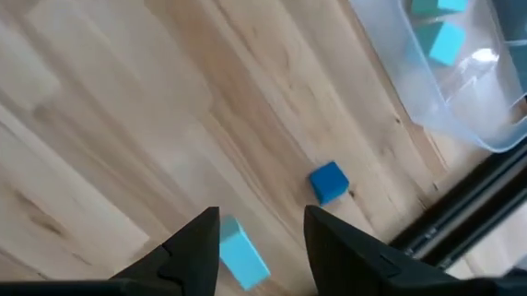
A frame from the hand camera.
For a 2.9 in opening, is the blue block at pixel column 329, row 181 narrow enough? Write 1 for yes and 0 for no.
1
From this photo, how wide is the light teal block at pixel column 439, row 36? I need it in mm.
43 mm
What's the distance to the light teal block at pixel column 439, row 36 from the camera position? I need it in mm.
256 mm
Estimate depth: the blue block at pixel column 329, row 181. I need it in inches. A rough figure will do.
12 in
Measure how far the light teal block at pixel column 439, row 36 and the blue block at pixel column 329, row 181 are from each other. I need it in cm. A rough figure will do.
16 cm
